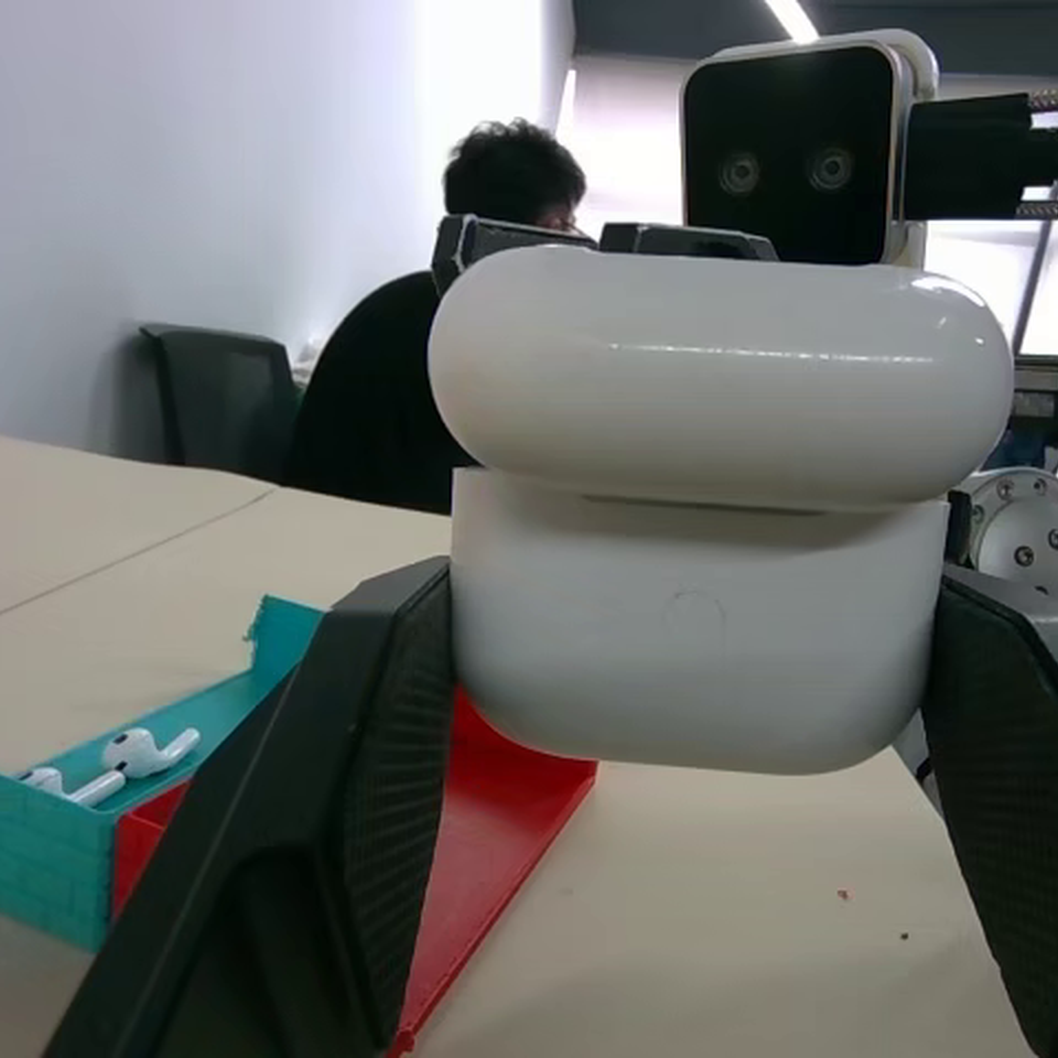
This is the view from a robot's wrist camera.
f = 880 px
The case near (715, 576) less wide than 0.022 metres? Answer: no
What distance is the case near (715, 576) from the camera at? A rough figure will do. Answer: around 0.08 metres
